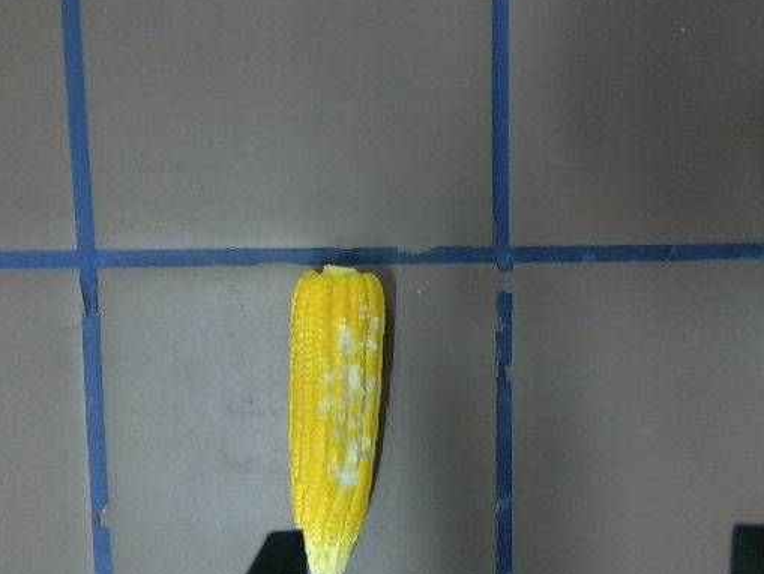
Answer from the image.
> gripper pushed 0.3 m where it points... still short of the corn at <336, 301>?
No.
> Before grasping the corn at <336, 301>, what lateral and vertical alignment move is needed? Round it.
0.08 m to the left; 0.03 m up.
